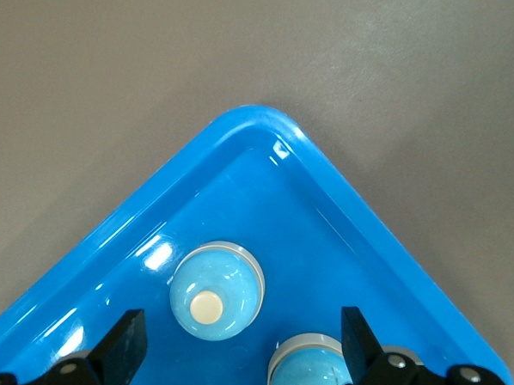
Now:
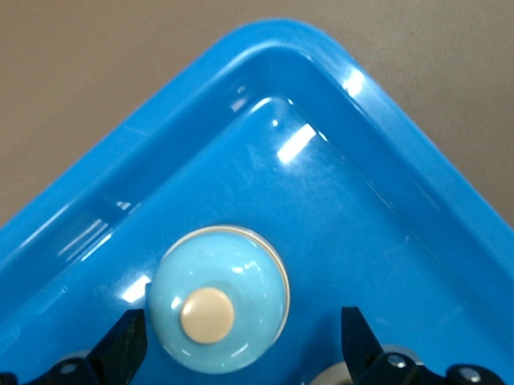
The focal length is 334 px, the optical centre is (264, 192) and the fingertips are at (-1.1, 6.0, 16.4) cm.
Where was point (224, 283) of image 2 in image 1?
[217, 287]
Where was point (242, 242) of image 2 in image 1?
[230, 258]
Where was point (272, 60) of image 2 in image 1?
[251, 132]
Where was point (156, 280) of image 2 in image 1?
[173, 282]
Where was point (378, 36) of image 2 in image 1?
[334, 101]
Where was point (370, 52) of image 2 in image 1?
[327, 114]
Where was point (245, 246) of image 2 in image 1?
[232, 260]
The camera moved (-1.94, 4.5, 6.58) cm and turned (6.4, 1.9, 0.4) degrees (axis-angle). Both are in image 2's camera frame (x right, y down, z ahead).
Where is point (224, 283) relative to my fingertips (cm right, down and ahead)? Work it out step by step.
In image 1: (217, 287)
Lens distortion: small
Corrected for the turn = (217, 287) rotated by (-6.4, -1.9, -0.4) degrees = (204, 330)
Shift in y = 330 - 283 = 47 px
Pixels from centre = 330 - 192 = 138 px
Depth = (focal length × move down - pixels from centre × move ahead) / shift = (334 × 4.5 - 138 × 6.58) / 47 = (1503 - 908.04) / 47 = 594.96 / 47 = 12.7 cm
Right of the camera = (x - centre x) × depth / focal length = (224 - 264) × 12.7 / 334 = -1.5 cm
Down from the camera = (y - centre y) × depth / focal length = (283 - 192) × 12.7 / 334 = 3.5 cm
Offset = (right, down, depth) - fingertips = (-1.5, 3.5, 12.7) - (-1.1, 6.0, 16.4) = (-0.4, -2.5, -3.7) cm
If I closed now, would that point be between the fingertips? no
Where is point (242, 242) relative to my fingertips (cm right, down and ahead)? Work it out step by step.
In image 1: (230, 258)
Lens distortion: small
Corrected for the turn = (230, 258) rotated by (-6.4, -1.9, -0.4) degrees = (218, 298)
Shift in y = 298 - 242 = 56 px
Pixels from centre = 298 - 192 = 106 px
Depth = (focal length × move down - pixels from centre × move ahead) / shift = (334 × 4.5 - 106 × 6.58) / 56 = (1503 - 697.48) / 56 = 805.52 / 56 = 14.4 cm
Right of the camera = (x - centre x) × depth / focal length = (242 - 264) × 14.4 / 334 = -0.9 cm
Down from the camera = (y - centre y) × depth / focal length = (242 - 192) × 14.4 / 334 = 2.2 cm
Offset = (right, down, depth) - fingertips = (-0.9, 2.2, 14.4) - (-1.1, 6.0, 16.4) = (0.2, -3.8, -2.0) cm
If I closed now, would that point be between the fingertips? no
